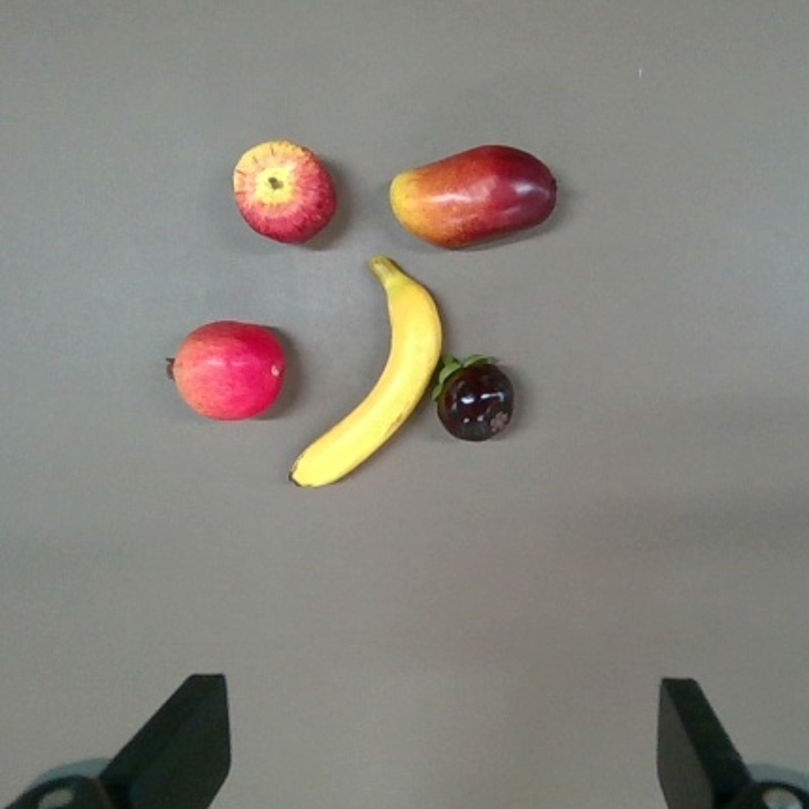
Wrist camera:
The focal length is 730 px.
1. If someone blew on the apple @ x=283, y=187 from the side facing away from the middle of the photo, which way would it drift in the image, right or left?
Right.
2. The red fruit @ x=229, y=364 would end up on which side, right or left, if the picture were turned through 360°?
Left.
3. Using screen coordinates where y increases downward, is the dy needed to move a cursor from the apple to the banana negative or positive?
Positive.
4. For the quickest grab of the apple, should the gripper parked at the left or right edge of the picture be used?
Left.
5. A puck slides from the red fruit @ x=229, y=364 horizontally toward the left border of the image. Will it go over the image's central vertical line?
No.
